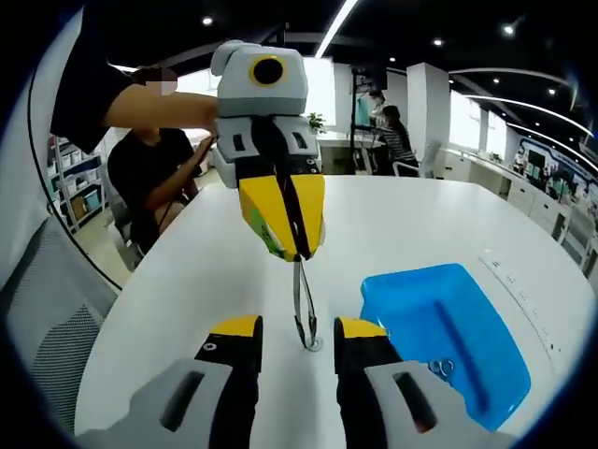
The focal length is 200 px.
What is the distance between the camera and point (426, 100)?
252.0cm

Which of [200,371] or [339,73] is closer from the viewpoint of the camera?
[200,371]

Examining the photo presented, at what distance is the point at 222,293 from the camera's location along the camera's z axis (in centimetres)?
20.7

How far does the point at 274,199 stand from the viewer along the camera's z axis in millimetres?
97

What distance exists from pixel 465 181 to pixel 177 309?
10.301ft

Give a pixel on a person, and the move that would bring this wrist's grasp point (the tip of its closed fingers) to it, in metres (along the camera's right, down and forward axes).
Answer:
[153,172], offset (-0.579, -0.281, 0.472)

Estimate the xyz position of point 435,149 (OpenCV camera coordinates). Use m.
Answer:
(1.451, -0.845, 1.619)

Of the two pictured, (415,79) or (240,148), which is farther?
(415,79)

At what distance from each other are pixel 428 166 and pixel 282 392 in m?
2.12

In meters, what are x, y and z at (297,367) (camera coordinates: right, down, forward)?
(-0.002, 0.115, 0.135)

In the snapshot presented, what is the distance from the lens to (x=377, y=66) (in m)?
1.13

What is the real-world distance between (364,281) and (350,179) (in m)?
0.48

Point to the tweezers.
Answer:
(305, 295)

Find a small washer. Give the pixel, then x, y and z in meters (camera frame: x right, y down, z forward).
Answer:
[314,344], at (0.013, 0.103, 0.154)

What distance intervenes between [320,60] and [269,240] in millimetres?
4594

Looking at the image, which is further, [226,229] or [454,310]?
[226,229]

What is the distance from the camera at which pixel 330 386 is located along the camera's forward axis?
0.384 feet

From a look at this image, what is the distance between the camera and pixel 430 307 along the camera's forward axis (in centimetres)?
16.9

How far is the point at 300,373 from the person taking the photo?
0.423ft

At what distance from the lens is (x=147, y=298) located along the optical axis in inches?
7.27
